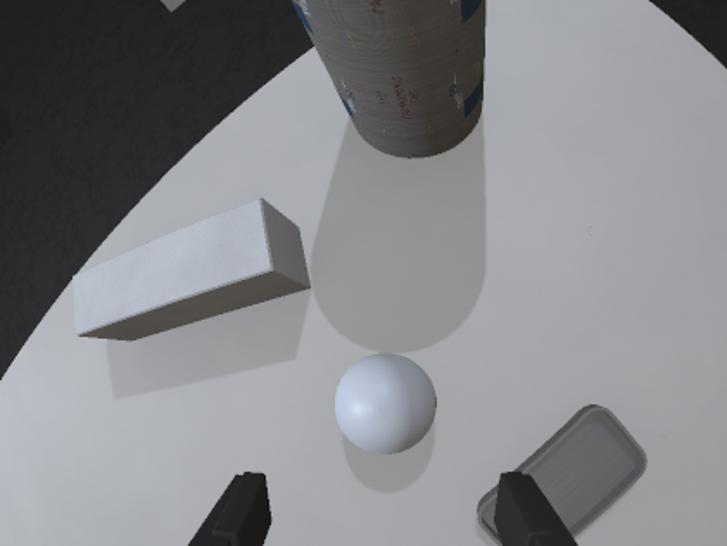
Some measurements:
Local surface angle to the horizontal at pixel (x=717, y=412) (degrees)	0 degrees
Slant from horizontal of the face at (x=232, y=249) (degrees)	0 degrees
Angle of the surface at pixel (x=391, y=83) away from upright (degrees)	0 degrees
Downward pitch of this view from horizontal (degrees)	73 degrees
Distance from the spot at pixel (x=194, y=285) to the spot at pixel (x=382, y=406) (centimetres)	9 centimetres
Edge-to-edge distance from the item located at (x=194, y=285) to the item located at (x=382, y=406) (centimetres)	4 centimetres
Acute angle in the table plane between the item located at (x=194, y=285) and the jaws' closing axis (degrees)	13 degrees
